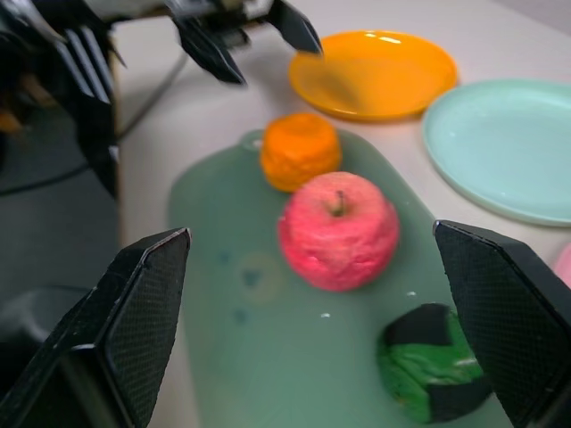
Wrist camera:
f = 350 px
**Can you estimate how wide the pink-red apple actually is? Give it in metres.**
Around 0.075 meters.

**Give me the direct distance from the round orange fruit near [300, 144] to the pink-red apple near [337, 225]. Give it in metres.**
Around 0.092 meters.

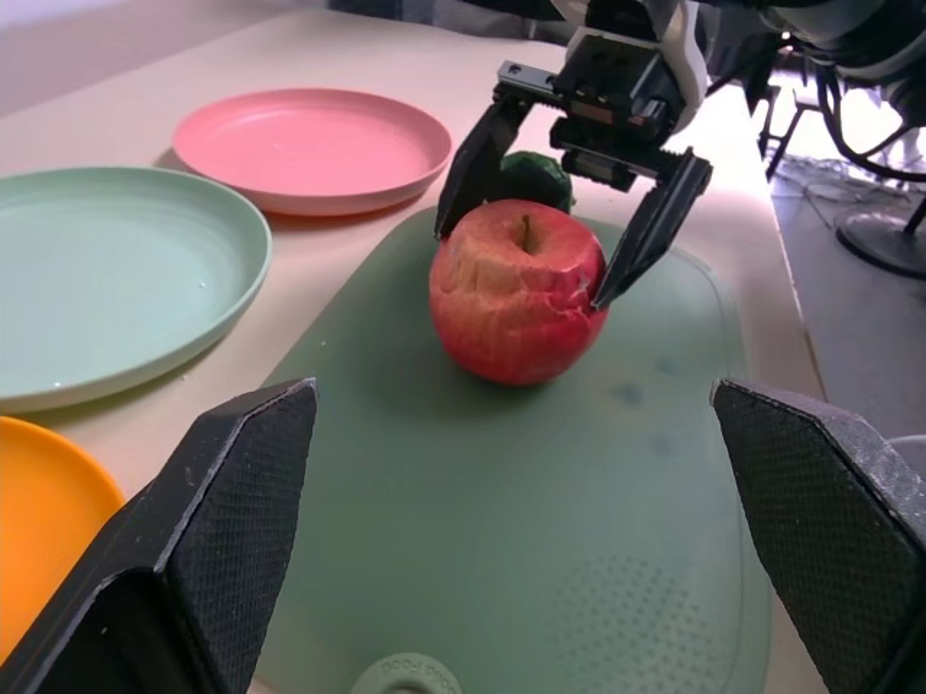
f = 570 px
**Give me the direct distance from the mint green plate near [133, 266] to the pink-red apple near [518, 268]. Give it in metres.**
Around 0.216 meters.

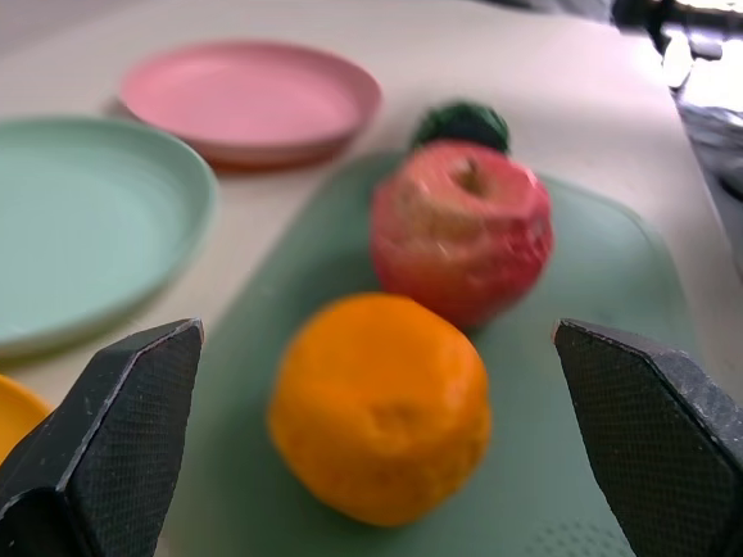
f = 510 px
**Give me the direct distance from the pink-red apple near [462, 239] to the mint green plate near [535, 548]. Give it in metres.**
Around 0.109 meters.

